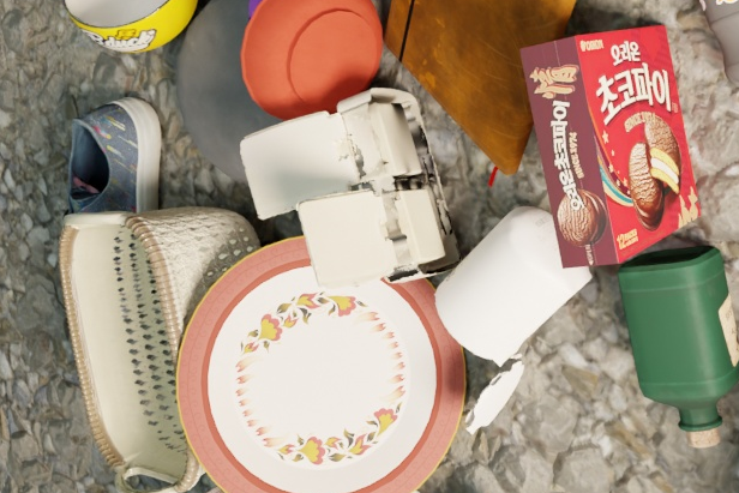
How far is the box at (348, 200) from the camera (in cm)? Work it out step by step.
Opposite edges: (352, 95), (404, 280)
True size ~ 14.1 cm
Apparent size = sqrt((404 - 352)**2 + (280 - 95)**2) = 192 px
Focal length ~ 1100 px
Distance = focal length * true size / apparent size = 1100 * 14.1 / 192 = 80.8 cm
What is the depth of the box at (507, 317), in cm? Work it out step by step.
Opposite edges: (580, 267), (468, 432)
True size ~ 14.8 cm
Apparent size = sqrt((580 - 468)**2 + (432 - 267)**2) = 199 px
Distance = focal length * true size / apparent size = 1100 * 14.8 / 199 = 81.8 cm
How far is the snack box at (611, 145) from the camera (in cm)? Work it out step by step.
Opposite edges: (581, 34), (625, 262)
True size ~ 14.8 cm
Apparent size = sqrt((625 - 581)**2 + (262 - 34)**2) = 232 px
Distance = focal length * true size / apparent size = 1100 * 14.8 / 232 = 70.2 cm
